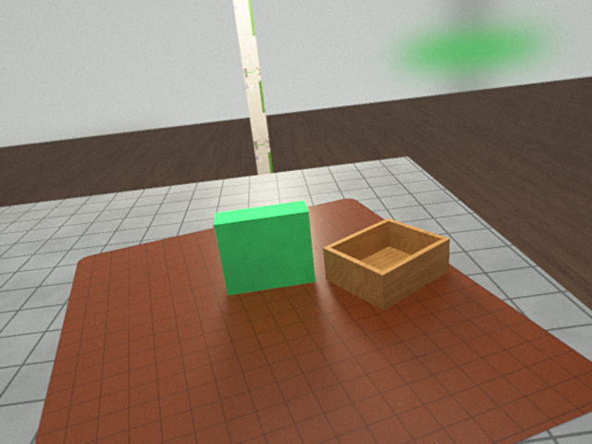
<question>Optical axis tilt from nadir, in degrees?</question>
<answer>67</answer>
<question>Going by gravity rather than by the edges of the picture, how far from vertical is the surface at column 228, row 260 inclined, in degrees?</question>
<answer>0</answer>
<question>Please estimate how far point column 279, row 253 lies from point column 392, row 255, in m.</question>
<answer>0.097</answer>
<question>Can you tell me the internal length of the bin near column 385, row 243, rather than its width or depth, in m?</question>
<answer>0.065</answer>
